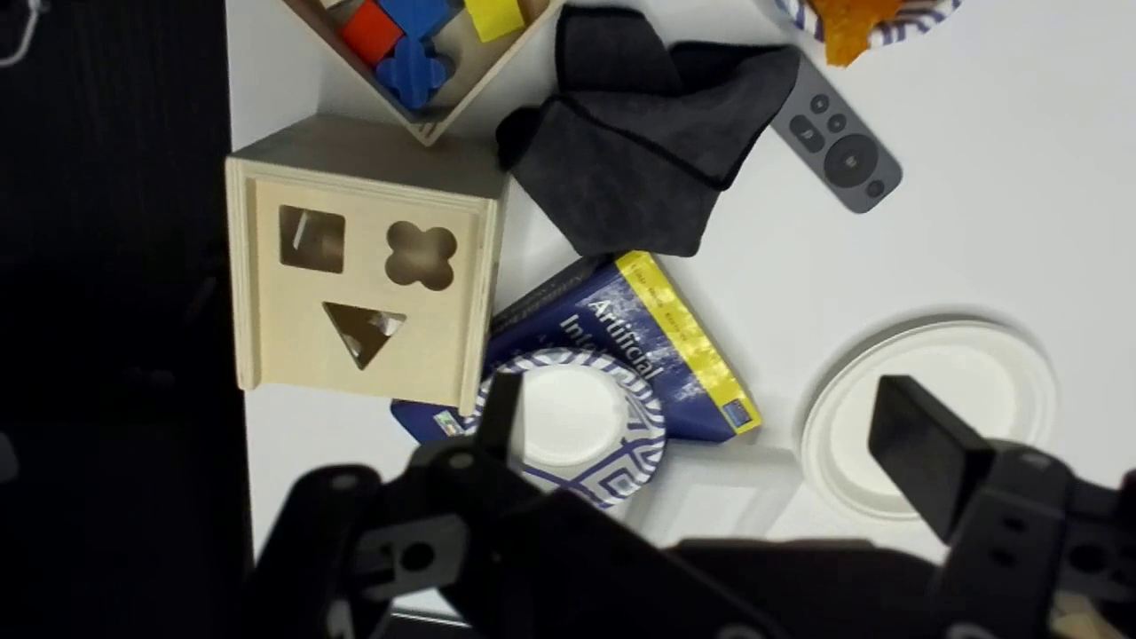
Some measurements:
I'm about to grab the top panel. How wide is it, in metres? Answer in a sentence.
My estimate is 0.129 m.
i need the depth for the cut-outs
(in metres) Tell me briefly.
0.399 m.
